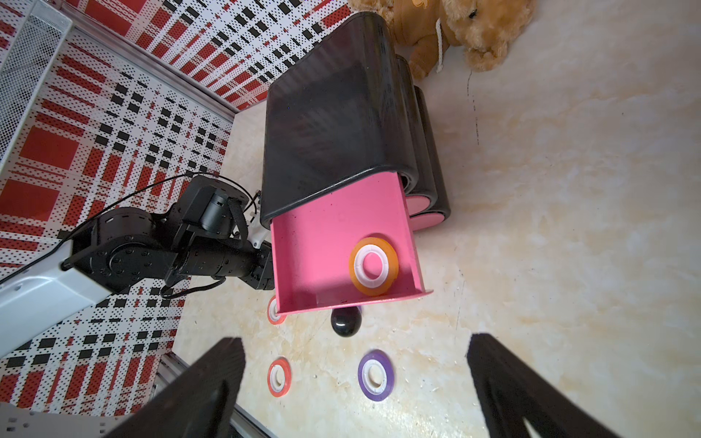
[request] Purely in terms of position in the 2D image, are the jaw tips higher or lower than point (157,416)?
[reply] higher
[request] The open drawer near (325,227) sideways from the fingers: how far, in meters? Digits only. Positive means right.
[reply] -0.035
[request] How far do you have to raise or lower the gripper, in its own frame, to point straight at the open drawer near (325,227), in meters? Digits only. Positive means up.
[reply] -0.058
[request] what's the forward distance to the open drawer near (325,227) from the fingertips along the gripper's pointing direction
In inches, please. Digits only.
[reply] 7.9
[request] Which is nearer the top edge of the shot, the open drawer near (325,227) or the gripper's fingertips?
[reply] the open drawer near (325,227)
